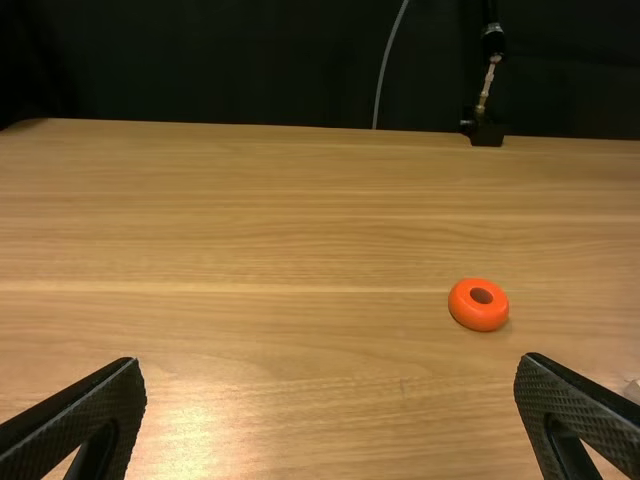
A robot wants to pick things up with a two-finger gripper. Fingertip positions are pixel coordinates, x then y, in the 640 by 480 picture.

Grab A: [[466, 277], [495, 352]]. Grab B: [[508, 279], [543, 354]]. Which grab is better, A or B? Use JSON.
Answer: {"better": "A", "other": "misses"}

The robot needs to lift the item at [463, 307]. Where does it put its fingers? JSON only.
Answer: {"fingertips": [[434, 294], [519, 330]]}

